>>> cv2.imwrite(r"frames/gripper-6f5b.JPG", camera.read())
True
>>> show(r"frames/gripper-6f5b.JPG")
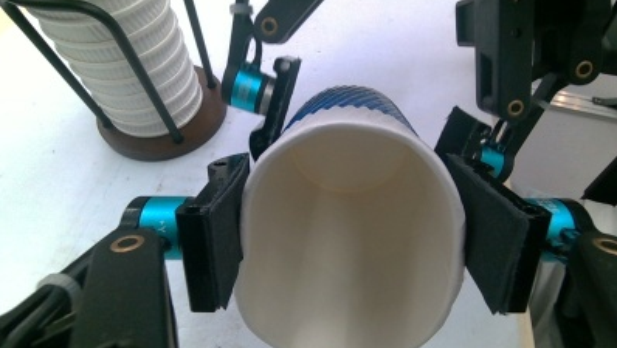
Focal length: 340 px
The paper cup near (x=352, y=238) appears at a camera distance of 12.8 centimetres.
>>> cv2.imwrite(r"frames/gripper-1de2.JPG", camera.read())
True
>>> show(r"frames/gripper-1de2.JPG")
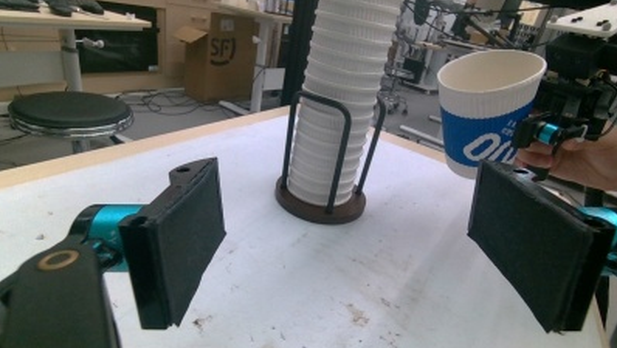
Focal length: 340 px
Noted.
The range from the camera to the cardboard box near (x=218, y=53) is 242.8 centimetres.
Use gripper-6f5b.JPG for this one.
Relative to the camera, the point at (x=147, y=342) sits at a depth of 4.6 centimetres.
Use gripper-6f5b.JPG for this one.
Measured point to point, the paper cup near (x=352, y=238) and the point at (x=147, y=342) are 9.0 centimetres apart.
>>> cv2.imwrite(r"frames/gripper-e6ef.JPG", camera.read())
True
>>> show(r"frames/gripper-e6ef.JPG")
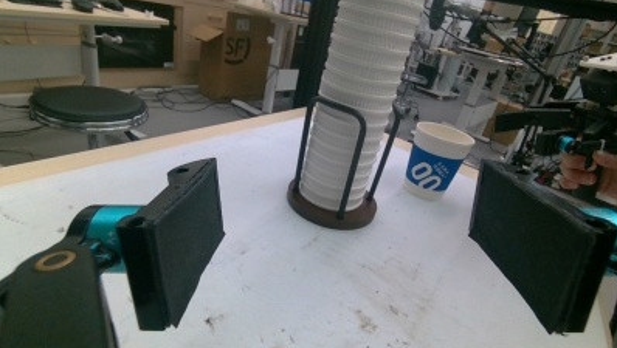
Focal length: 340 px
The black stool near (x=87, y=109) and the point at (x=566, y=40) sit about 203.8 centimetres from each other.
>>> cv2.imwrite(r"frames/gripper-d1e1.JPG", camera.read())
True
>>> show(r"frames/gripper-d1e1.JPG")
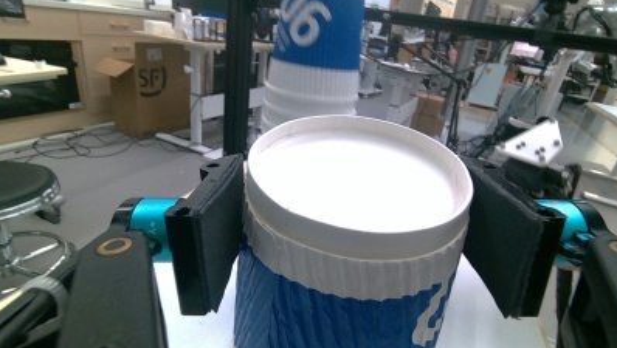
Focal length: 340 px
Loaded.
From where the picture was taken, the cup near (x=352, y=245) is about 7.2 centimetres away.
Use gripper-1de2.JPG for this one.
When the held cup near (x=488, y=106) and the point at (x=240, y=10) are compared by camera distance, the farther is the point at (x=240, y=10).
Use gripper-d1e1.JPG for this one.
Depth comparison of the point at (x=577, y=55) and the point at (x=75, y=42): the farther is the point at (x=577, y=55).
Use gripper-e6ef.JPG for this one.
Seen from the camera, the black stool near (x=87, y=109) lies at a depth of 101.1 centimetres.
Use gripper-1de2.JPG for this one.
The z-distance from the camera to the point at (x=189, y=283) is 8.1 centimetres.
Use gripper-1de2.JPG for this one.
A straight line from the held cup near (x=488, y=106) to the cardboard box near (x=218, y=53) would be 246.1 centimetres long.
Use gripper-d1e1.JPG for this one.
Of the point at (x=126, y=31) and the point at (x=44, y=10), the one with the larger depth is the point at (x=126, y=31).
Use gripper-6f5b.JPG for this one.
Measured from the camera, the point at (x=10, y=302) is 21.6 centimetres away.
